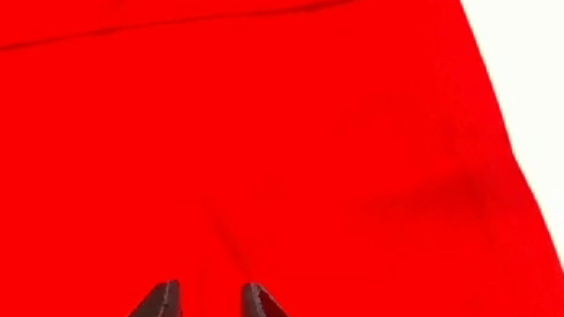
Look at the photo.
What's the z-distance of the red cloth located at (8, 67) from the camera? Answer: approx. 22.4 centimetres
Does the red cloth located at (8, 67) lie on the left-hand or right-hand side of the gripper? Answer: left
